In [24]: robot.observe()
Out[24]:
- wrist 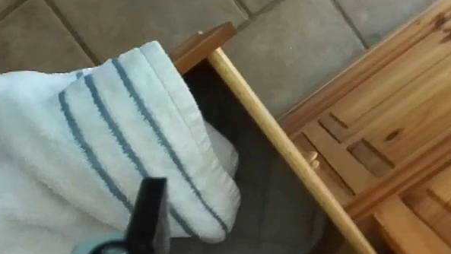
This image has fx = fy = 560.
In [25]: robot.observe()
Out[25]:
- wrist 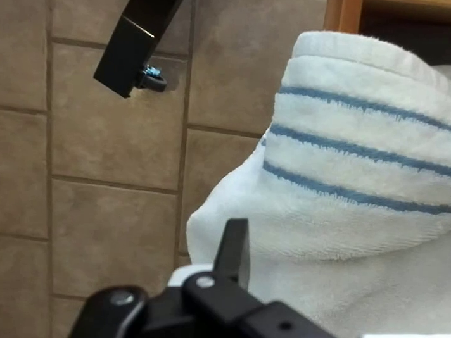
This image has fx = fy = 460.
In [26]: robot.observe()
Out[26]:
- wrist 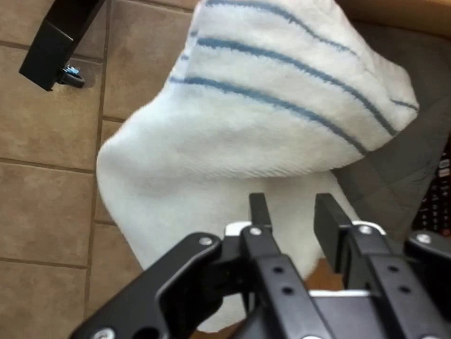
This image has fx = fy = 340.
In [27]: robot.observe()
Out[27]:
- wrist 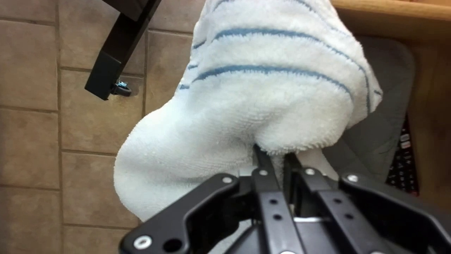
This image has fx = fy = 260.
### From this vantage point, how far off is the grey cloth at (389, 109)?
~12 inches.

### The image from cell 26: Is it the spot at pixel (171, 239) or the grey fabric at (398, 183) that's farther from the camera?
The grey fabric at (398, 183).

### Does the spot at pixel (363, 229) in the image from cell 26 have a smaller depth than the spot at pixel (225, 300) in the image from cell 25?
No.

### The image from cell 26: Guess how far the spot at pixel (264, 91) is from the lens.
~7 inches.

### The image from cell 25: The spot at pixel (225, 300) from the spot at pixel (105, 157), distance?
~41 inches.

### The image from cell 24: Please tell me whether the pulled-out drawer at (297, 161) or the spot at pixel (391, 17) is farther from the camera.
The spot at pixel (391, 17).

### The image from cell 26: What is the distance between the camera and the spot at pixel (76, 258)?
~42 inches.

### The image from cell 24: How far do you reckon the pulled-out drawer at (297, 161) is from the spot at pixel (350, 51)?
~30 inches.

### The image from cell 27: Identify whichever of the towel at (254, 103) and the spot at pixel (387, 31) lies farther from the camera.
The spot at pixel (387, 31).

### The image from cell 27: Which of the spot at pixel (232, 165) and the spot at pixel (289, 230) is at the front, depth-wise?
The spot at pixel (289, 230).

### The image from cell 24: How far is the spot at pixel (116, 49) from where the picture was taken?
~45 inches.

